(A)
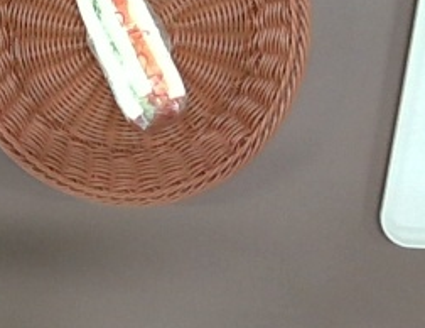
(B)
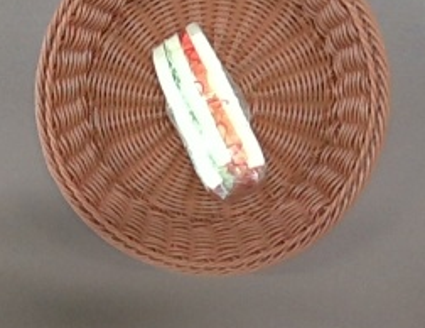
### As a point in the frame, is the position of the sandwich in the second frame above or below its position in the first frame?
below

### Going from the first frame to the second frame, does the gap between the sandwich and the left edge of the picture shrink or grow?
grow

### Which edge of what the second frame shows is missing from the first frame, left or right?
left

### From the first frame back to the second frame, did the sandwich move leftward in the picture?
no

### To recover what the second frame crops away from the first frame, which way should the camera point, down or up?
down

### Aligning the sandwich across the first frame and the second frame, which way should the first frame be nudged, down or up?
down

